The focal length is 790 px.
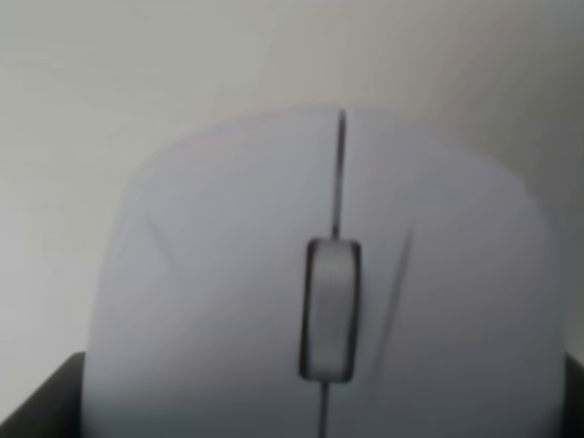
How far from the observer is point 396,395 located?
9.2 centimetres

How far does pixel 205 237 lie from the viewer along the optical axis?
9.3cm

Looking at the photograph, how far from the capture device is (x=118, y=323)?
0.309ft

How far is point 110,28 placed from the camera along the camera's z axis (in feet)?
0.614

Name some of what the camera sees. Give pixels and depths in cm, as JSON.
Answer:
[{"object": "grey scroll wheel", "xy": [329, 307], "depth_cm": 9.1}]

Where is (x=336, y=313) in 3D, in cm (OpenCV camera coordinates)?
(0.5, 1.1, 9.1)

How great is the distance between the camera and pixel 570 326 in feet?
0.633

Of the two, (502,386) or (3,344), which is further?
(3,344)

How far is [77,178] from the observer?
196 millimetres

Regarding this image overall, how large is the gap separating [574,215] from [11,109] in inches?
5.40

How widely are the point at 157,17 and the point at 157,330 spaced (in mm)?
113

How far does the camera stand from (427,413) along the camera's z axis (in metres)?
0.092

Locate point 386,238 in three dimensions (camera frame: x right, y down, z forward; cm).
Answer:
(1.1, 0.2, 9.3)

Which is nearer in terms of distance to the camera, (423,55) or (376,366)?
(376,366)

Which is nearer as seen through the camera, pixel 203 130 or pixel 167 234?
pixel 167 234

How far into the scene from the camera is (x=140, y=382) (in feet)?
0.302

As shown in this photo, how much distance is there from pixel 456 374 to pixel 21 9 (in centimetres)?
14.4
